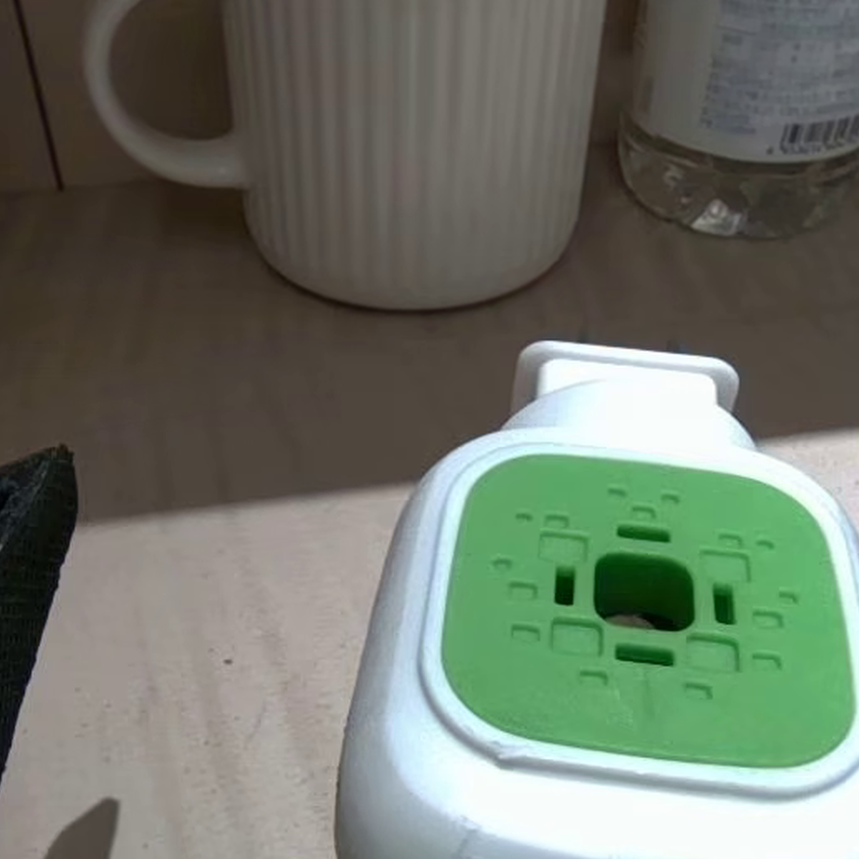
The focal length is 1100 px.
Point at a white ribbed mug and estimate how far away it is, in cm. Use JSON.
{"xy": [412, 20], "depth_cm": 22.8}
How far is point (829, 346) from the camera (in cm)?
26.6
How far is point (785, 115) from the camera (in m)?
0.273
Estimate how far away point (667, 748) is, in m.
0.085
